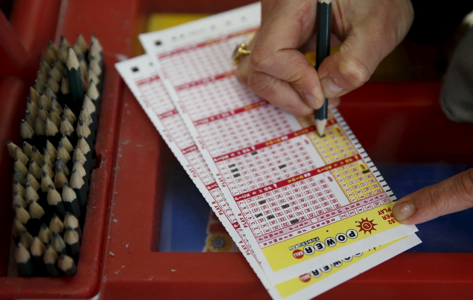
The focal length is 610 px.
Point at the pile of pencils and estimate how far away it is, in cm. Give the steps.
Pixel: (56, 158)
Edges: (39, 275), (78, 35)
Size in pixels = √((78 - 39)² + (275 - 35)²) = 243 px
True size ≈ 12.6 cm
Depth = focal length · true size / size in pixels = 610 · 12.6 / 243 = 31.6 cm
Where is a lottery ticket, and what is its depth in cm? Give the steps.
Pixel: (201, 176)
Edges: (116, 65), (336, 285)
Size in pixels = √((336 - 116)² + (285 - 65)²) = 311 px
True size ≈ 18.1 cm
Depth = focal length · true size / size in pixels = 610 · 18.1 / 311 = 35.5 cm
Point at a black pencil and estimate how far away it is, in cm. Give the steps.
Pixel: (71, 199)
Edges: (72, 171), (76, 217)
Size in pixels = √((76 - 72)² + (217 - 171)²) = 46 px
True size ≈ 2.3 cm
Depth = focal length · true size / size in pixels = 610 · 2.3 / 46 = 30.5 cm
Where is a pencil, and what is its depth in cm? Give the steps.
Pixel: (75, 79)
Edges: (69, 46), (78, 109)
Size in pixels = √((78 - 69)² + (109 - 46)²) = 64 px
True size ≈ 3.5 cm
Depth = focal length · true size / size in pixels = 610 · 3.5 / 64 = 33.4 cm
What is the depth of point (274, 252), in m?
0.311
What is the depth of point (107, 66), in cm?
38.5
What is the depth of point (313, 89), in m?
0.342
